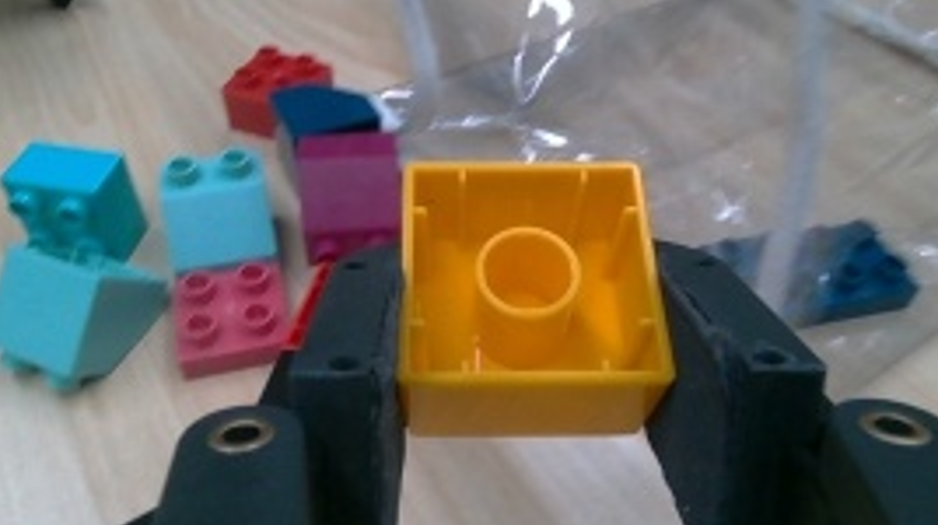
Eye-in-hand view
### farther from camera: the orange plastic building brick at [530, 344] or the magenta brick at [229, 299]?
the magenta brick

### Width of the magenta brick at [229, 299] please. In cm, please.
3.1 cm

